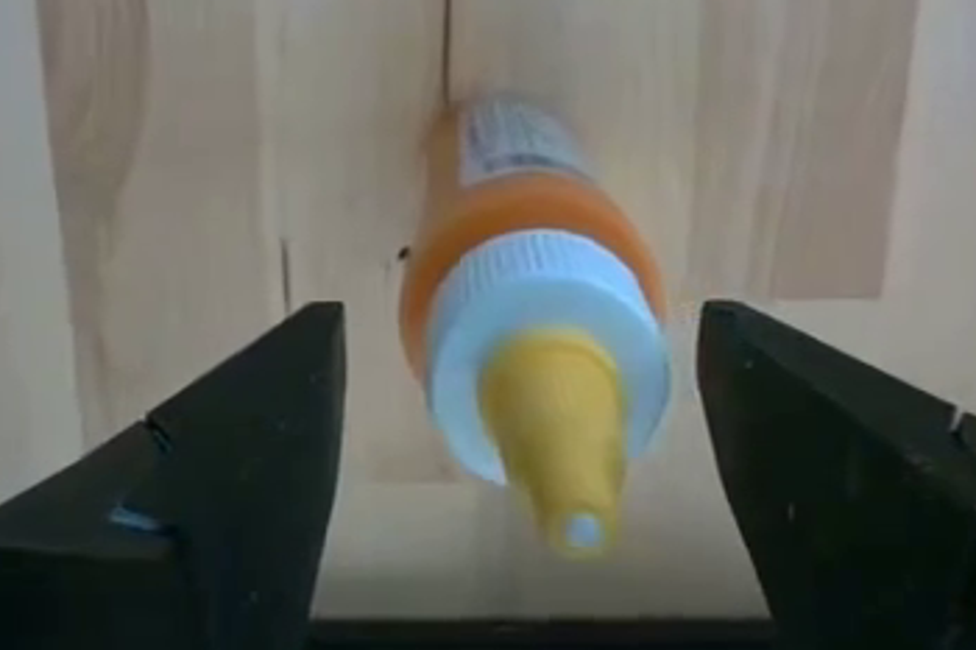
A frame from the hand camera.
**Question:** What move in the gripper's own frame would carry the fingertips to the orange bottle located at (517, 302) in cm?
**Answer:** The move is 0.4cm to the left, 1.1cm up and 0.8cm back.

